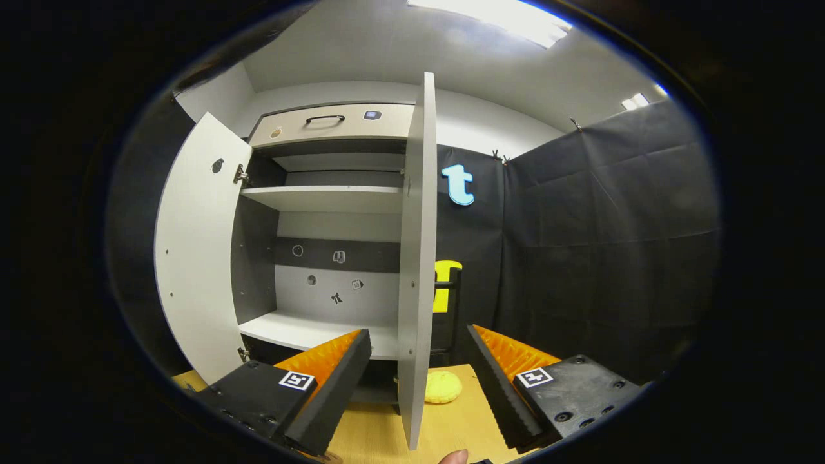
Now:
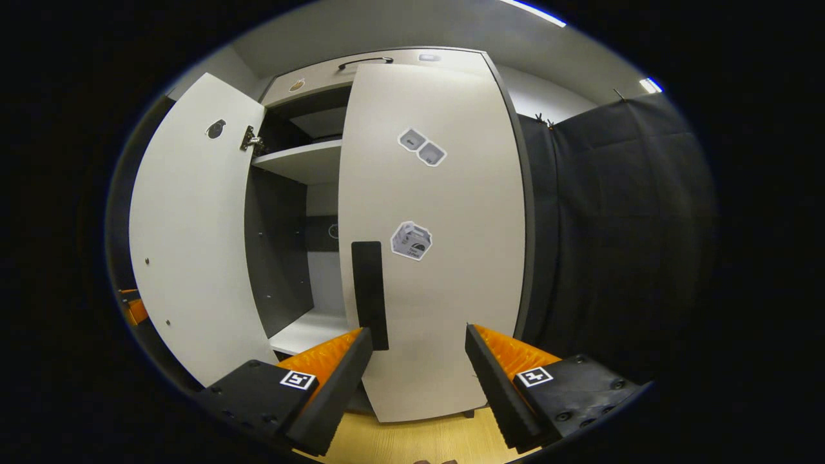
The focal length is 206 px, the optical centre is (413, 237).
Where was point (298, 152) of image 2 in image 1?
[273, 191]
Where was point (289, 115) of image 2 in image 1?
[270, 155]
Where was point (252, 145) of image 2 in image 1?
[242, 180]
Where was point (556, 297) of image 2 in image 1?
[499, 320]
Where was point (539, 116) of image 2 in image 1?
[495, 152]
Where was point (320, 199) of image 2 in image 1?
[289, 224]
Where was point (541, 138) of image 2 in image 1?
[493, 174]
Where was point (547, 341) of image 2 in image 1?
hidden
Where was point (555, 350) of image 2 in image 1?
hidden
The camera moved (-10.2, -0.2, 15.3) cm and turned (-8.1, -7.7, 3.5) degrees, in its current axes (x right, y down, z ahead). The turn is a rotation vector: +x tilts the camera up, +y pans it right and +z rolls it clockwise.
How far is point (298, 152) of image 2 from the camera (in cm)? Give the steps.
Match in image 1: (273, 191)
Lens distortion: too large to triangulate
Estimated depth ≈ 30.7 cm
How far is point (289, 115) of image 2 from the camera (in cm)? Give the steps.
Match in image 1: (270, 155)
Lens distortion: too large to triangulate
Estimated depth ≈ 34.9 cm
